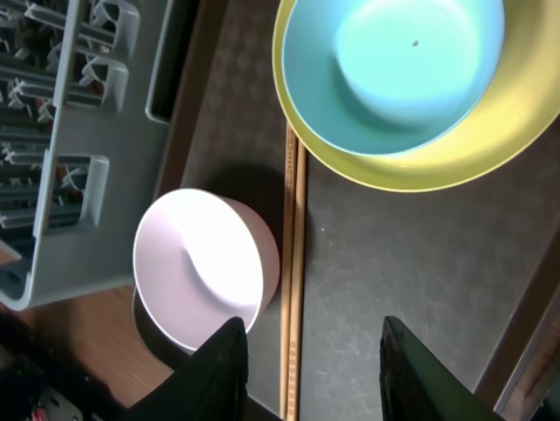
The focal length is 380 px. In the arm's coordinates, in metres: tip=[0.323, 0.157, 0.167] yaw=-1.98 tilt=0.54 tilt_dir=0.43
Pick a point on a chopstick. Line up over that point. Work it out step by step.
Chopstick: pixel (295, 207)
Going straight down, the gripper lands at: (416, 244)
Gap right in the picture ≈ -0.089 m
Gap up in the picture ≈ 0.021 m
Picture right, in the arm's axes = (cos(yaw), sin(yaw)) = (cos(-1.98), sin(-1.98)) = (-0.398, -0.917)
Picture up, in the arm's axes = (-sin(yaw), cos(yaw)) = (0.917, -0.398)
Move = gap right × picture right + gap up × picture up = -0.089 × (-0.398, -0.917) + 0.021 × (0.917, -0.398) = (0.055, 0.073) m
Target = tip + move = (0.323, 0.157) + (0.055, 0.073) = (0.378, 0.230) m
Distance to move = √(0.055² + 0.073²) = 0.091 m
Lined up before the move (within 0.02 m)? 0.091 ≥ 0.02, so no
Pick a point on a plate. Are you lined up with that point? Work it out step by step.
Plate: pixel (551, 25)
Going straight down, the gripper lands at: (416, 244)
Gap right in the picture ≈ 0.069 m
Gap up in the picture ≈ 0.127 m
Picture right, in the arm's axes = (cos(yaw), sin(yaw)) = (cos(-1.98), sin(-1.98)) = (-0.398, -0.917)
Picture up, in the arm's axes = (-sin(yaw), cos(yaw)) = (0.917, -0.398)
Move = gap right × picture right + gap up × picture up = 0.069 × (-0.398, -0.917) + 0.127 × (0.917, -0.398) = (0.089, -0.114) m
Target = tip + move = (0.323, 0.157) + (0.089, -0.114) = (0.412, 0.043) m
Distance to move = √(0.089² + (-0.114)²) = 0.145 m
Lined up (within 0.02 m)? 0.145 ≥ 0.02, so no
